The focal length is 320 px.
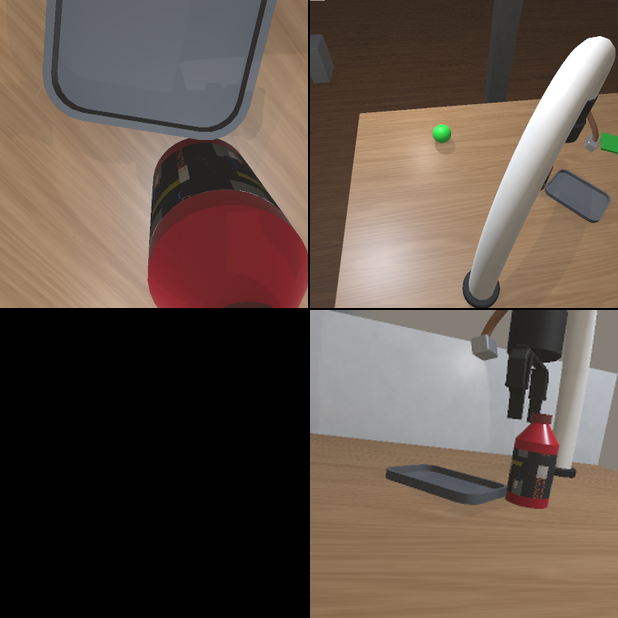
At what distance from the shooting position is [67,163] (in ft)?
0.72

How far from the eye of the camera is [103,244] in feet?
0.79

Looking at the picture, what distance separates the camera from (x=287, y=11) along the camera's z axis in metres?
0.19

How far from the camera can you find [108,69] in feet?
0.65

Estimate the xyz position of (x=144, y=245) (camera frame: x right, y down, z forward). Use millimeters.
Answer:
(-7, 68, 241)

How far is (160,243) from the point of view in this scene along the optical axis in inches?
5.05

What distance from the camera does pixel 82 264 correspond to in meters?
0.25

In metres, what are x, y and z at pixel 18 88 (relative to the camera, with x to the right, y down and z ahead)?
(-0.087, -0.042, 0.205)

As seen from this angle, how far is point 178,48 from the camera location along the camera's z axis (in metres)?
0.19

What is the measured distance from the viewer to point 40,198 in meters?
0.23

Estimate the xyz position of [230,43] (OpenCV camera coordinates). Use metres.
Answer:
(0.046, -0.066, 0.190)

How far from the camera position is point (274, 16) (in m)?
0.19
